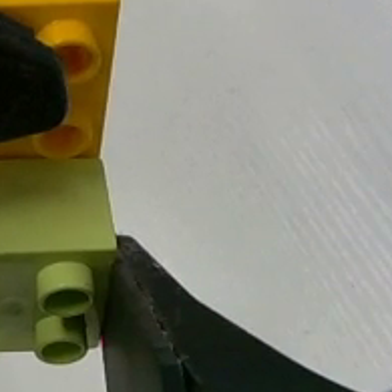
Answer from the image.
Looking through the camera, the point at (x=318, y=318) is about 13.5 in away.
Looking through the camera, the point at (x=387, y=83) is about 13.8 in away.
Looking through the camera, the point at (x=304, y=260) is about 13.8 in away.
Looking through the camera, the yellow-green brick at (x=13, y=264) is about 5.0 in away.
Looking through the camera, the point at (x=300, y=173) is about 14.1 in away.
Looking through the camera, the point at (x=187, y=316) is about 4.0 in away.
